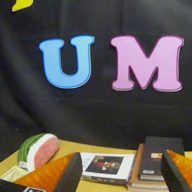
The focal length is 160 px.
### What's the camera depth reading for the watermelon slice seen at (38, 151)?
0.65m.

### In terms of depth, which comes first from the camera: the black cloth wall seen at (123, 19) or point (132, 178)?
Point (132, 178).

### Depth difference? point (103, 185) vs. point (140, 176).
0.09m.

